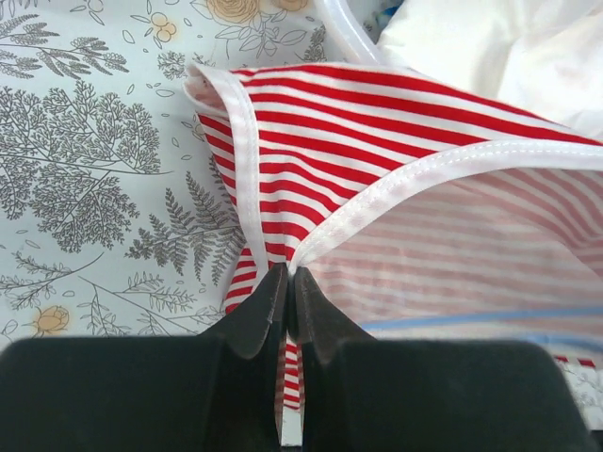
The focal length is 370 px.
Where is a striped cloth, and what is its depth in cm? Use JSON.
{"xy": [321, 146], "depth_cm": 16.6}
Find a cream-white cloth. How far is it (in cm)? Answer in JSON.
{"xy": [526, 54], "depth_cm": 25.3}
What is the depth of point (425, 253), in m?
0.19
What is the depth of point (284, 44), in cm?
25.8
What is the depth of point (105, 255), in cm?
24.7
